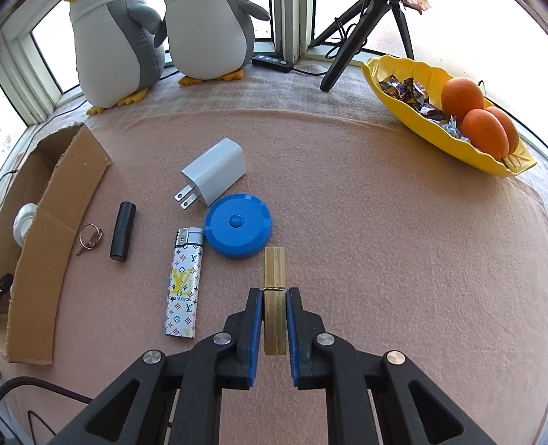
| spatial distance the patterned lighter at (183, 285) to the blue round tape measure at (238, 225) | 5.8 cm |
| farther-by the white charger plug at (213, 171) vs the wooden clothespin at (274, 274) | 3.7 cm |
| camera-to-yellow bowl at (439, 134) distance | 16.3 cm |
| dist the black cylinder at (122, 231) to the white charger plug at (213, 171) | 9.5 cm |
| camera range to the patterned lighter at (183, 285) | 14.6 cm |
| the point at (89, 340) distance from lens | 13.2 cm |
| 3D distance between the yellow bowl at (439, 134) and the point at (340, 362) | 21.3 cm |
